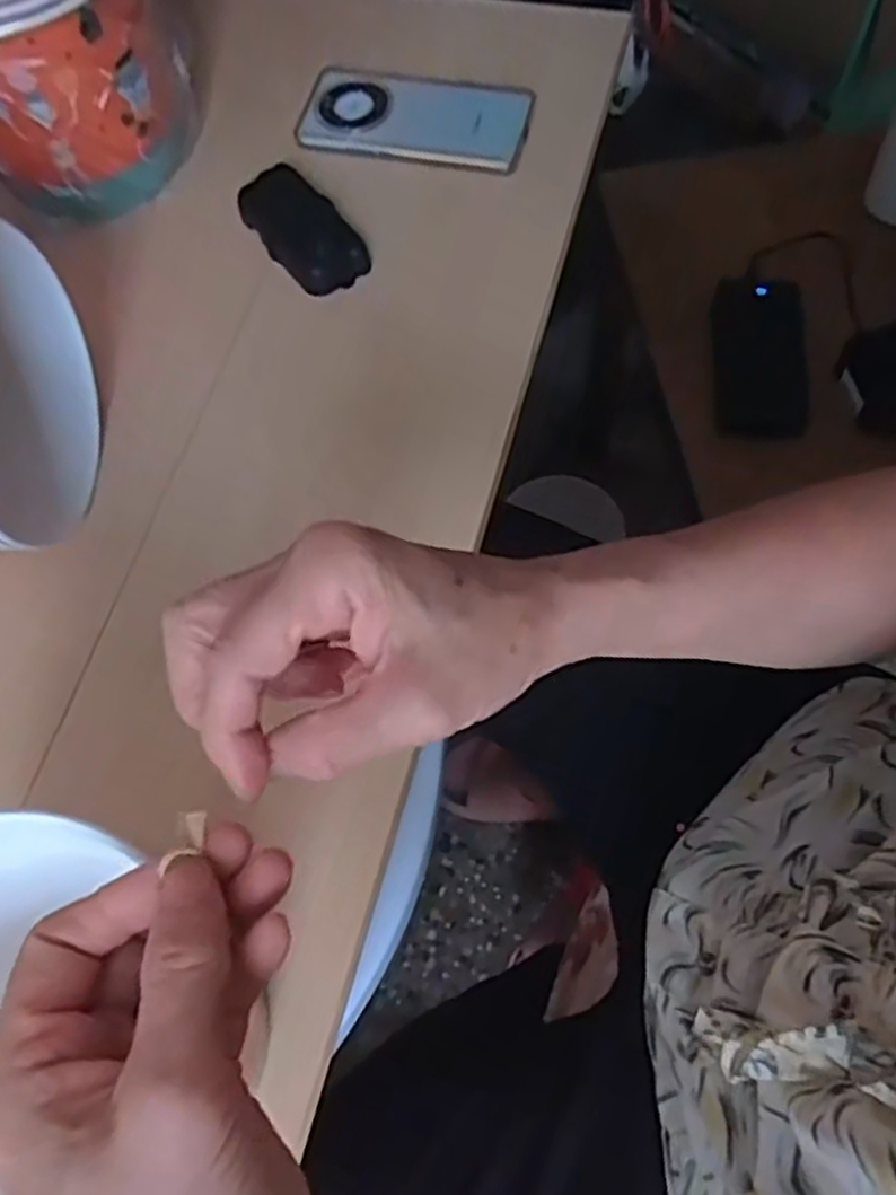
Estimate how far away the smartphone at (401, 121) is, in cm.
62.4
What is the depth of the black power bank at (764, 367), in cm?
76.1
